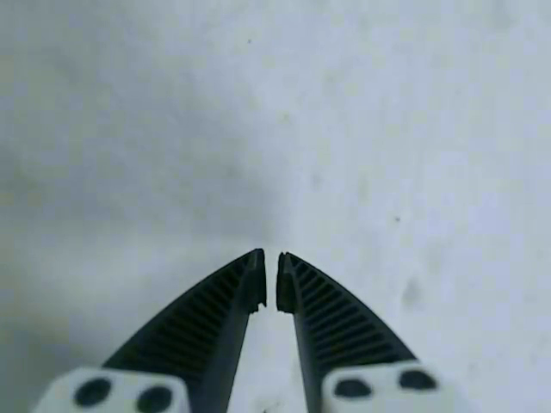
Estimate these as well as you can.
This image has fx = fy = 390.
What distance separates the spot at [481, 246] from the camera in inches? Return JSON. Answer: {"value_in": 5.4}
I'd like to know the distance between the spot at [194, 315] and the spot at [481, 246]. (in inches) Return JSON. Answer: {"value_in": 4.0}
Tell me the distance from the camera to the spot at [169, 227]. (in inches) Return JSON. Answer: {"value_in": 5.2}
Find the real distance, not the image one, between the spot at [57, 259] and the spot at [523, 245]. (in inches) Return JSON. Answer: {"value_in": 6.4}
